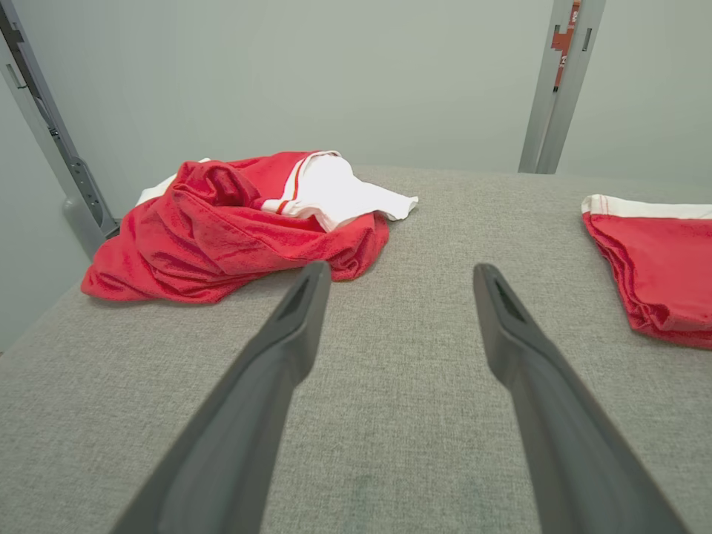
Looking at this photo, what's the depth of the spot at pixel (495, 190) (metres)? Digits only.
0.358
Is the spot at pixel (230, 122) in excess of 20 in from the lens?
yes
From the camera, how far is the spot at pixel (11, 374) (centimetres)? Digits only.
23.4
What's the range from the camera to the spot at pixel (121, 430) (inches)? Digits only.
7.6
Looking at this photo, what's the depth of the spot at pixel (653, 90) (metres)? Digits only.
0.563
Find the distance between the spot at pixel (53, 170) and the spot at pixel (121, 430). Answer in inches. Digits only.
24.8
